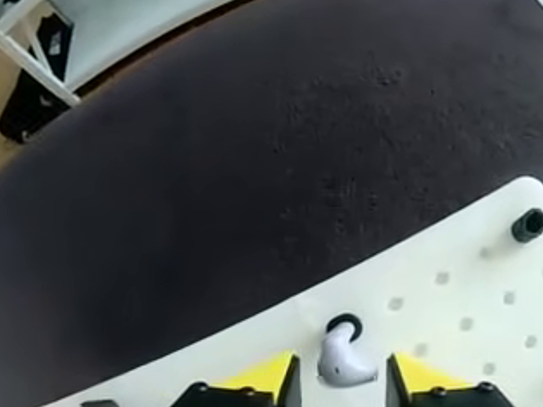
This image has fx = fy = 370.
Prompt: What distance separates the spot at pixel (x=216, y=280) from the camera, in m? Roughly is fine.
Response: 0.16 meters.

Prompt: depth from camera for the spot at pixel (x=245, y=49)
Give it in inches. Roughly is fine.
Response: 8 inches.

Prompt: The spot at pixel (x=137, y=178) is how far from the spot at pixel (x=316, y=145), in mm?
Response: 96 millimeters.

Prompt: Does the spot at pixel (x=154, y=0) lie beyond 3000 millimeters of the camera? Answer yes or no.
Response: No.

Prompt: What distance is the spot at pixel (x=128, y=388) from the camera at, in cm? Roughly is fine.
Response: 15 centimeters.

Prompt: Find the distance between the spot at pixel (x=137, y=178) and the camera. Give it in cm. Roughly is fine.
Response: 19 centimeters.

